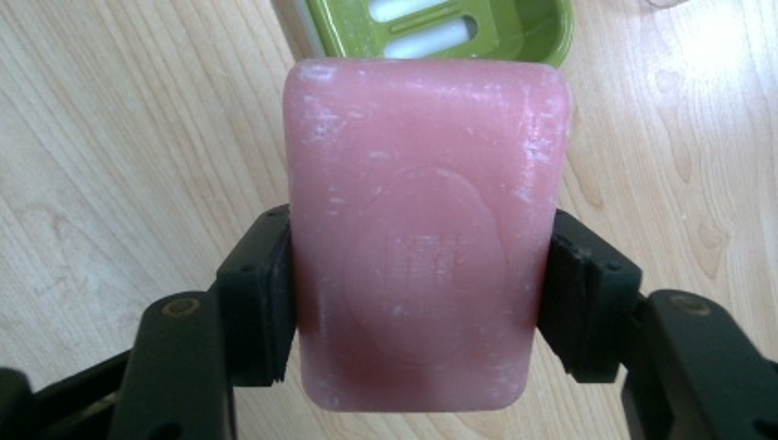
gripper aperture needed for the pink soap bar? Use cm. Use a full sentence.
Width-wise, the pink soap bar comes in at 4.5 cm.
